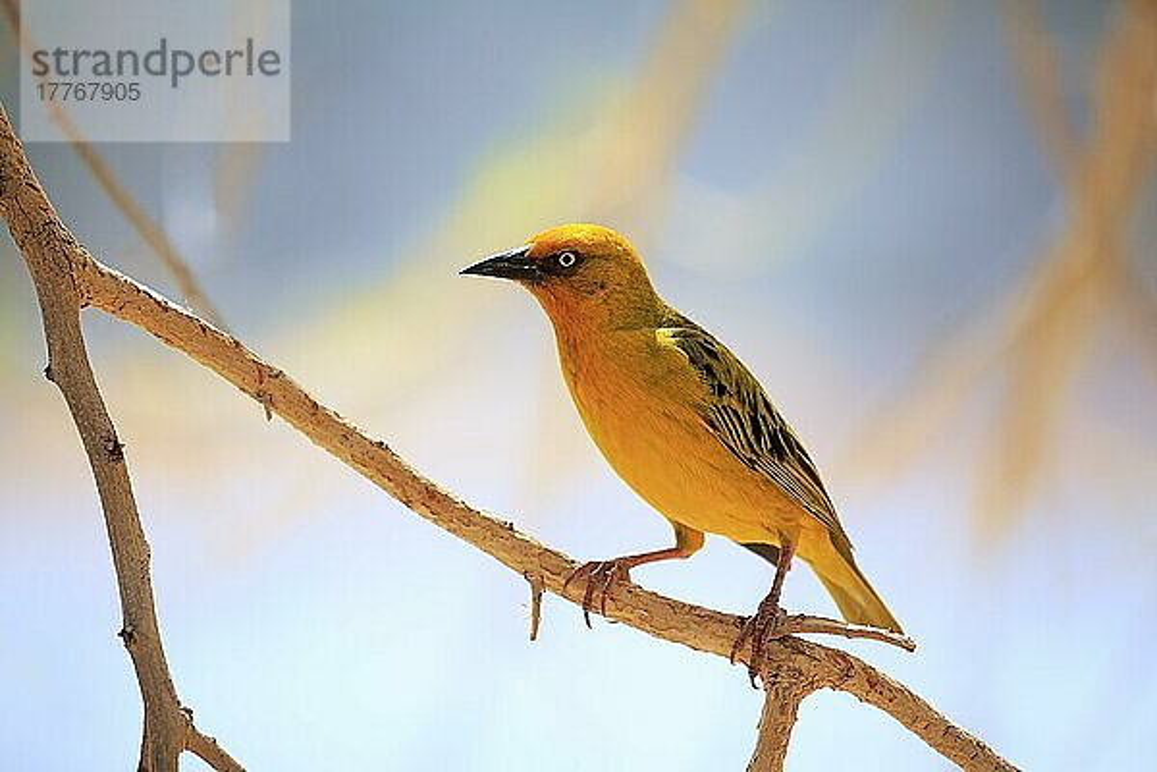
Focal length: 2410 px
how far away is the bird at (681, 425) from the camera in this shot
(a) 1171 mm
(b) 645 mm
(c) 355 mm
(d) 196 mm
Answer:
(b)
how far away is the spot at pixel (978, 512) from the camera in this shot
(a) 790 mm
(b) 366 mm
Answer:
(a)
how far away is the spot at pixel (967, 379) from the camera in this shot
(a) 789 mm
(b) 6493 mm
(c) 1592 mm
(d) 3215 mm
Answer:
(a)
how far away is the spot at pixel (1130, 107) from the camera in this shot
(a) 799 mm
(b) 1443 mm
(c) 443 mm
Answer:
(a)
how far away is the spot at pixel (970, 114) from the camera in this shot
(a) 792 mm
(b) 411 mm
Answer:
(a)
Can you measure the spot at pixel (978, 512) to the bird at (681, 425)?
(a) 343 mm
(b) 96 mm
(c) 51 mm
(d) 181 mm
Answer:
(d)
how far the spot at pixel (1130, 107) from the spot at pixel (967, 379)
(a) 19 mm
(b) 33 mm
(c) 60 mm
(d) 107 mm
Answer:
(d)
